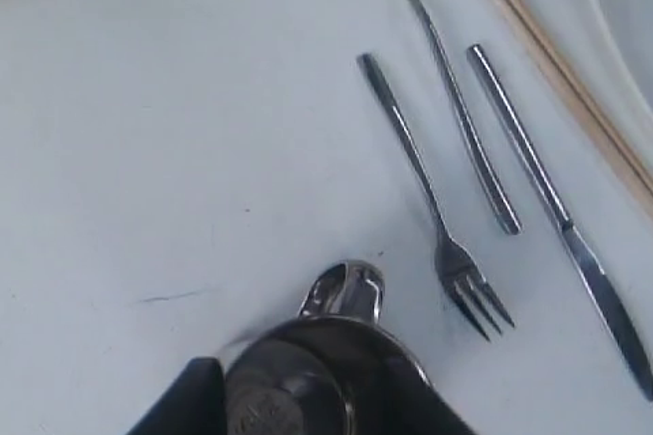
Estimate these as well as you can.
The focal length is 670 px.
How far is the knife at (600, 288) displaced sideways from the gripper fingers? 0.159 m right.
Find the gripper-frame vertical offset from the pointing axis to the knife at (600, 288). 0.081 m down.
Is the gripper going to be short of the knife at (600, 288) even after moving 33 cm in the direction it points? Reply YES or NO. NO.
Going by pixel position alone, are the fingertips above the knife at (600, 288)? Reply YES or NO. NO.
